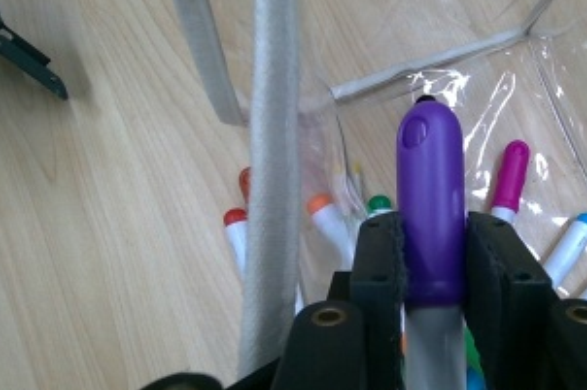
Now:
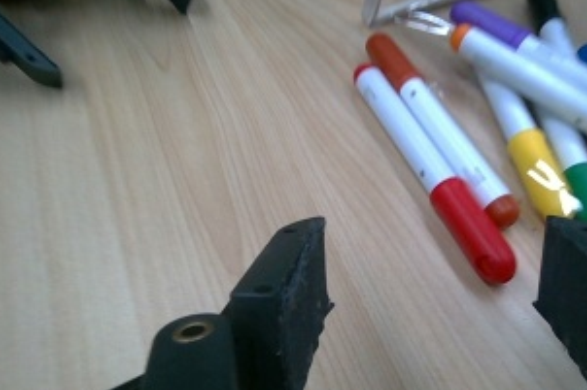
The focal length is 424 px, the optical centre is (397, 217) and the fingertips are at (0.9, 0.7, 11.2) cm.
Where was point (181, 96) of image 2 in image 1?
[71, 219]
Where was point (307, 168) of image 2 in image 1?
[181, 312]
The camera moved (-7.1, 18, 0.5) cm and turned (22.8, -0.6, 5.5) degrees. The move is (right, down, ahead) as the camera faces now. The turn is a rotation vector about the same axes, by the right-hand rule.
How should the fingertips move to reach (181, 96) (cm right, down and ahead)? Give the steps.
Match in image 1: (71, 219)
Lens distortion: small
Corrected for the turn = (71, 219) rotated by (-22.8, 0.6, -5.5) degrees = (55, 432)
Shift in y = 432 - 96 = 336 px
Pixels from centre = 432 - 217 = 215 px
Depth = (focal length * move down - pixels from centre * move ahead) / shift = (424 * 18 - 215 * 0.5) / 336 = (7632 - 107.5) / 336 = 7524.5 / 336 = 22.4 cm
Right of the camera = (x - centre x) * depth / focal length = (181 - 397) * 22.4 / 424 = -11.4 cm
Down from the camera = (y - centre y) * depth / focal length = (96 - 217) * 22.4 / 424 = -6.4 cm
Offset = (right, down, depth) - fingertips = (-11.4, -6.4, 22.4) - (0.9, 0.7, 11.2) = (-12.3, -7.1, 11.2) cm
Between the fingers? no
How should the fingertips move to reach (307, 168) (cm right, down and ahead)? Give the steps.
Match in image 1: (181, 312)
Lens distortion: small
Corrected for the turn = (181, 312) rotated by (-22.8, 0.6, -5.5) degrees = (163, 544)
Shift in y = 544 - 168 = 376 px
Pixels from centre = 544 - 217 = 327 px
Depth = (focal length * move down - pixels from centre * move ahead) / shift = (424 * 18 - 327 * 0.5) / 376 = (7632 - 163.5) / 376 = 7468.5 / 376 = 19.9 cm
Right of the camera = (x - centre x) * depth / focal length = (307 - 397) * 19.9 / 424 = -4.2 cm
Down from the camera = (y - centre y) * depth / focal length = (168 - 217) * 19.9 / 424 = -2.3 cm
Offset = (right, down, depth) - fingertips = (-4.2, -2.3, 19.9) - (0.9, 0.7, 11.2) = (-5.1, -3.0, 8.7) cm
Between the fingers? no
